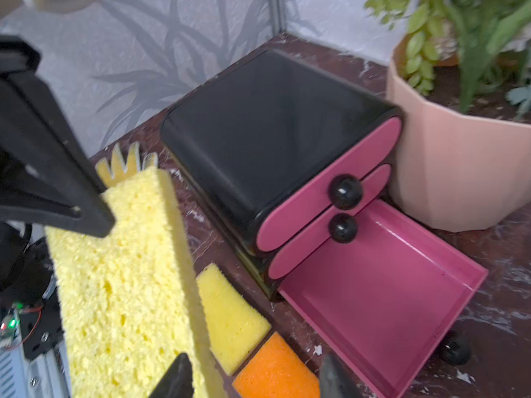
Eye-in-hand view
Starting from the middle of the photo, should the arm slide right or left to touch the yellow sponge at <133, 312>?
Left.
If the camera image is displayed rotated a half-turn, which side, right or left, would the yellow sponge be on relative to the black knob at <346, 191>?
Right.
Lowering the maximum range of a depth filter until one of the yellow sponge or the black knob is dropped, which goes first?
The black knob.
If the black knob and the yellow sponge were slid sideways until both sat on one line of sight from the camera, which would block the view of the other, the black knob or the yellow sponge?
The yellow sponge.
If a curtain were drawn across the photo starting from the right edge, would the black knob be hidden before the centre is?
Yes.
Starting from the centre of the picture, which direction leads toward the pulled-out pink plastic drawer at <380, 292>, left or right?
Right.
